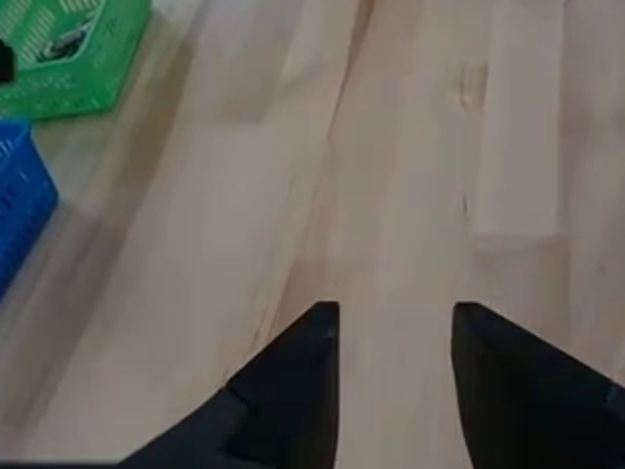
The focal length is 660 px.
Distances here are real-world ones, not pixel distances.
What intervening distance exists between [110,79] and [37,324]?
185mm

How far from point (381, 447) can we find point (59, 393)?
6.80 inches

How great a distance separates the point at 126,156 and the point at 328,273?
18.1 centimetres

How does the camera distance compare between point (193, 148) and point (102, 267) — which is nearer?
point (102, 267)

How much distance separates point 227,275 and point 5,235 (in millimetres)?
136

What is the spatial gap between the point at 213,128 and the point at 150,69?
0.10 metres

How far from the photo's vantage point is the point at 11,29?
514mm

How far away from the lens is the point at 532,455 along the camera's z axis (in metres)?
0.07

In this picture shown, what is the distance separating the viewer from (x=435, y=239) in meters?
0.33

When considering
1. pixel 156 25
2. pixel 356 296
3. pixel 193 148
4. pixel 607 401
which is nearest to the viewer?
pixel 607 401

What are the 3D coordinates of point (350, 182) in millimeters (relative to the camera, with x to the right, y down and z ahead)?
(22, -29, 372)

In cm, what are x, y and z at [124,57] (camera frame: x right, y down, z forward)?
(-13.9, -13.2, 49.1)

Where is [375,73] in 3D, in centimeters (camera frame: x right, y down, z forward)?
(4.1, -10.4, 42.1)

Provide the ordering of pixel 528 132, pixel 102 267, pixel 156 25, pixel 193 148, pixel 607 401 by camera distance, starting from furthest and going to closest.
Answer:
pixel 156 25 > pixel 193 148 > pixel 102 267 > pixel 528 132 > pixel 607 401

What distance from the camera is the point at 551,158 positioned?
1.126ft

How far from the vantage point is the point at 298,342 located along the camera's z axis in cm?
8.9

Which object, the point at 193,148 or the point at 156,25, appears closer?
the point at 193,148

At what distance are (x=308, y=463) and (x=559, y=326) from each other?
247 mm

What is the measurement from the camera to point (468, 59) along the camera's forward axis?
1.328 feet

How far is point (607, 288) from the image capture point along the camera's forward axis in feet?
0.96

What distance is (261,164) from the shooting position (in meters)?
0.40

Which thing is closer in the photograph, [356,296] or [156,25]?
[356,296]

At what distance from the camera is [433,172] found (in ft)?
1.18
